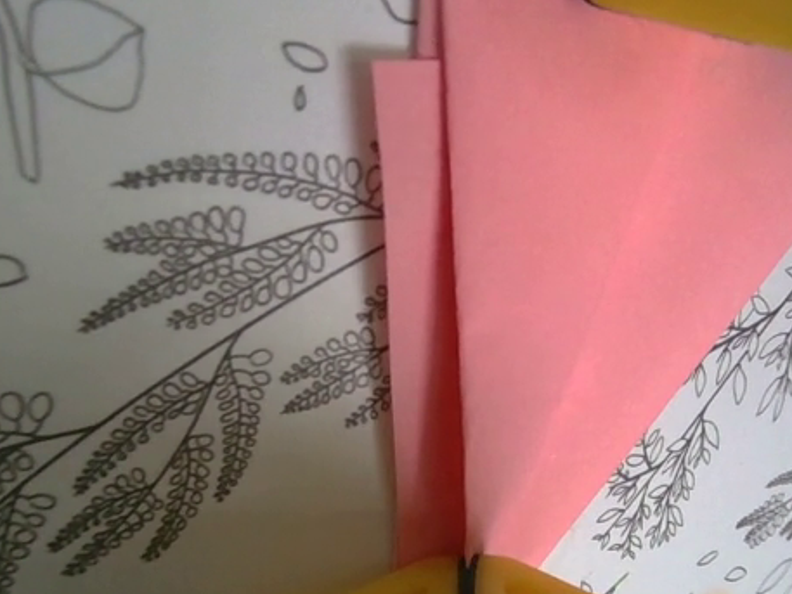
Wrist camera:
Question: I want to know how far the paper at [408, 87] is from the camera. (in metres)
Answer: Approximately 0.072 m

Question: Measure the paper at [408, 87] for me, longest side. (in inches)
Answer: Approximately 2.4 in

